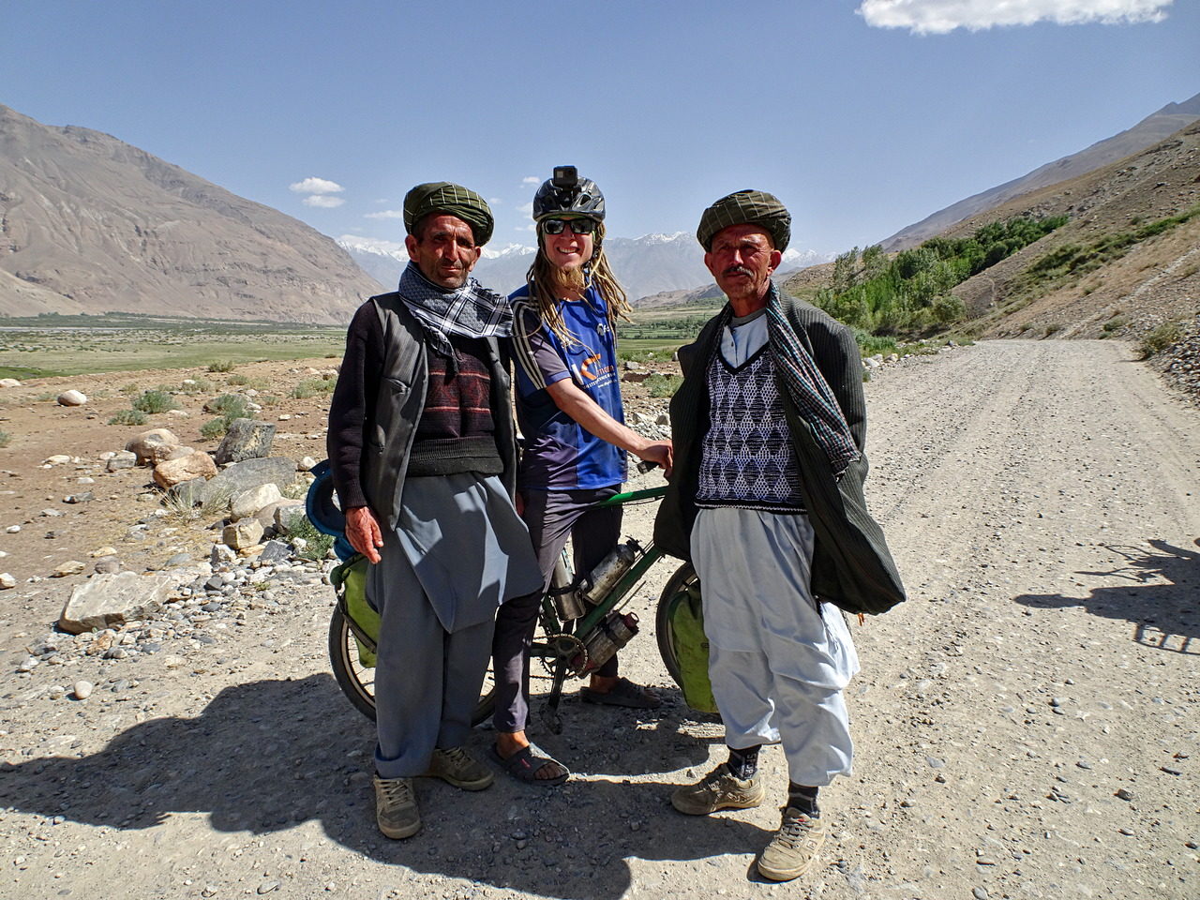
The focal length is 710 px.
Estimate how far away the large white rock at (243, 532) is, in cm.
571.9
